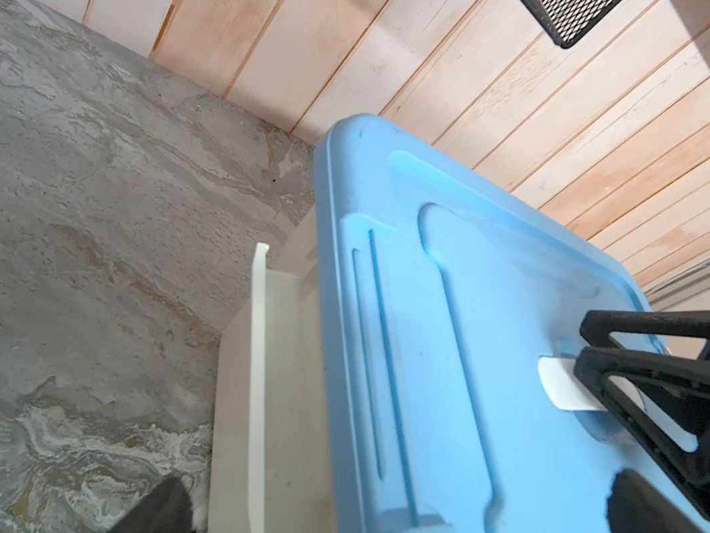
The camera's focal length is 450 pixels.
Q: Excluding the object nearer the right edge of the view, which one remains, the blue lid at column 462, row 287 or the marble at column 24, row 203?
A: the marble
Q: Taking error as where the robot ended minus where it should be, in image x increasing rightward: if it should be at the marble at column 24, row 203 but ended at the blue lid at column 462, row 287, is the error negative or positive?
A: positive
